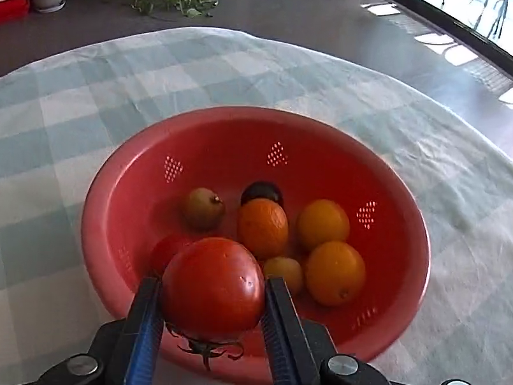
Pushing the orange at (334, 272) to the tomato at (214, 286) moves it, in depth from the camera, closer
Distance to the camera of the red bowl at (221, 148), compared with the tomato at (214, 286): farther.
In image terms, the vertical direction the tomato at (214, 286) must move to reach the red bowl at (221, 148) is up.
If the orange at (334, 272) were picked up and set down at the tomato at (214, 286), it would have traveled across the image to the left.
